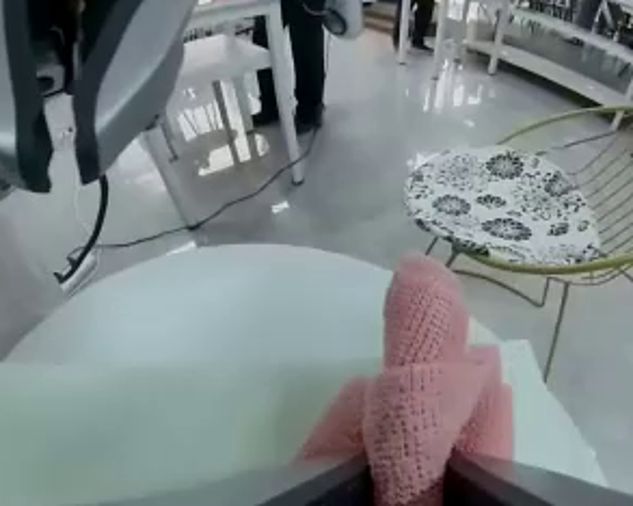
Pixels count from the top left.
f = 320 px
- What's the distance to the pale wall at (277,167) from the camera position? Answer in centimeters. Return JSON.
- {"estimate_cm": null}
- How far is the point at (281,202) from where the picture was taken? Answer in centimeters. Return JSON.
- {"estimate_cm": 145.7}
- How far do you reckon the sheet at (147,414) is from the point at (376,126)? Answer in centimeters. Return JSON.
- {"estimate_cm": 193.8}
